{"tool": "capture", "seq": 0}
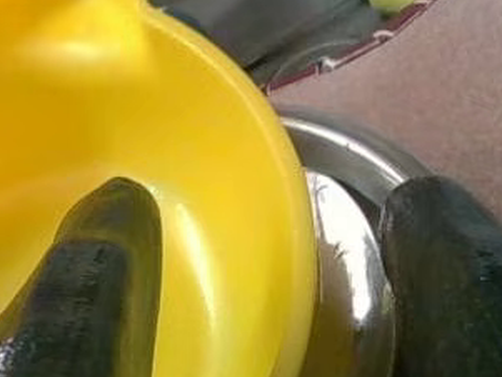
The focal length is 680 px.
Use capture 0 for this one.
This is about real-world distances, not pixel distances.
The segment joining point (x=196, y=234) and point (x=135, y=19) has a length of 4.6 cm.
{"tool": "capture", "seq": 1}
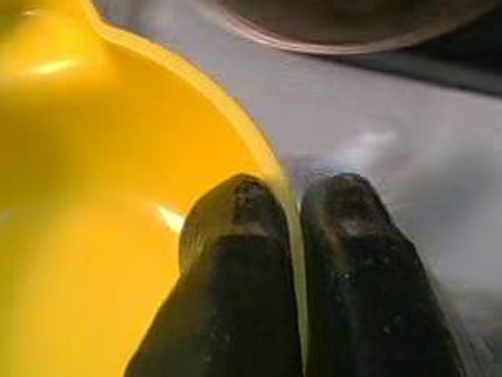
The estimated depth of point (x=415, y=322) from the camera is 6.5 cm.
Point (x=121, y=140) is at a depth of 14.4 cm.
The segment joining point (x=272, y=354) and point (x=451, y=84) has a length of 38.8 cm.
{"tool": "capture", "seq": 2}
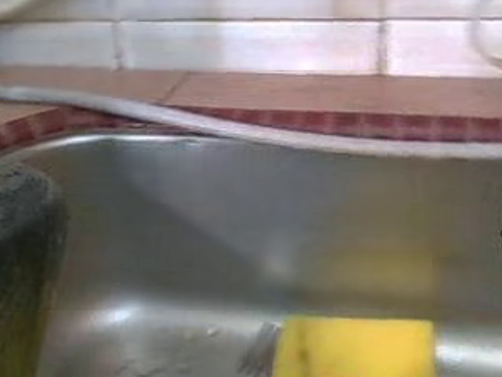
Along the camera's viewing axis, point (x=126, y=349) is 45.6 cm out.
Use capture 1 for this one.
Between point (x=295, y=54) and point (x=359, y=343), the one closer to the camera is point (x=359, y=343).
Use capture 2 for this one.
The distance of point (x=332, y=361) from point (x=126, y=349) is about 14.3 cm.
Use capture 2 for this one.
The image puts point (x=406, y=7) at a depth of 42.2 cm.
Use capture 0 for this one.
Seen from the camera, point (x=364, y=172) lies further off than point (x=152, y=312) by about 4.6 cm.
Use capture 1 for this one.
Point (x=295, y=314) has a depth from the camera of 7.0 cm.
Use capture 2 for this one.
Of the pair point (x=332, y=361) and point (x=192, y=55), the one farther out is point (x=192, y=55).
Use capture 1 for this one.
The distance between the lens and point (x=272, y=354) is 6.3 cm.
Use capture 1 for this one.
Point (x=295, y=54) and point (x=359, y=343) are 38.7 cm apart.
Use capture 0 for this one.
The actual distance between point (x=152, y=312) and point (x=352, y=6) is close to 49.2 cm.
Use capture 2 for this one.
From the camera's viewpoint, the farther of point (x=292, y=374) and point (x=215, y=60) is point (x=215, y=60).
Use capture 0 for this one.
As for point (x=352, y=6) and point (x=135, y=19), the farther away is point (x=352, y=6).
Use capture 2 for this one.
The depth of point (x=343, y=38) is 44.0 cm.
